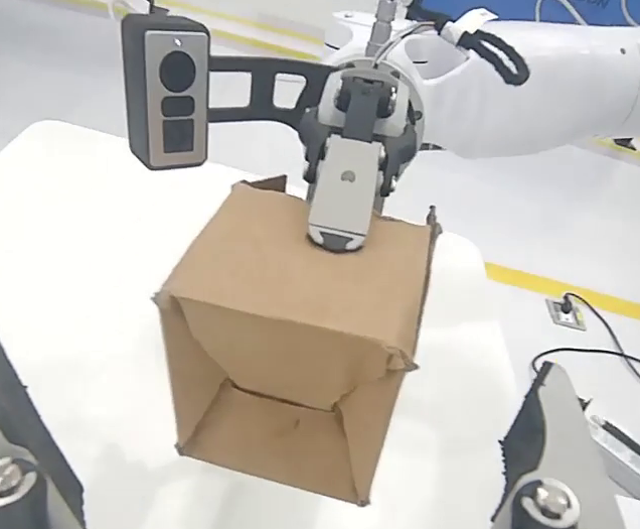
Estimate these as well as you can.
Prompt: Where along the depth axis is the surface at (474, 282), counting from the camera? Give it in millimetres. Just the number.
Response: 602

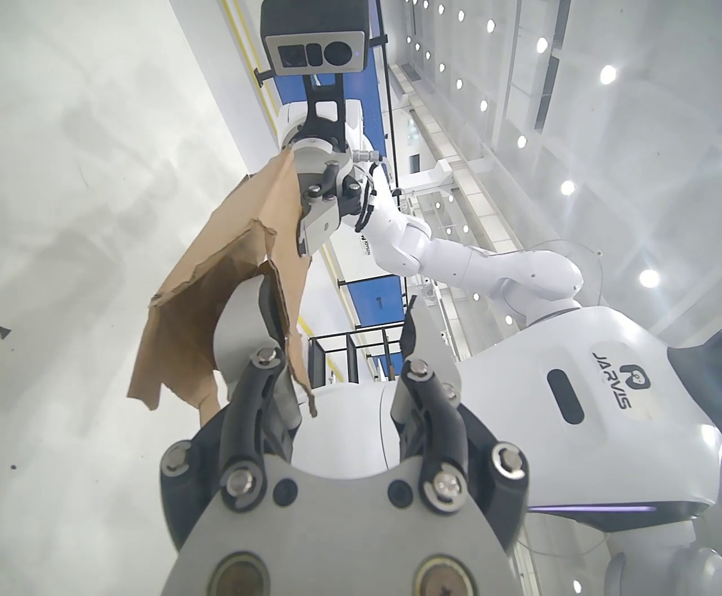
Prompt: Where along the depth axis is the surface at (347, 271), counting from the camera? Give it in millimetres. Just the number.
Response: 4283

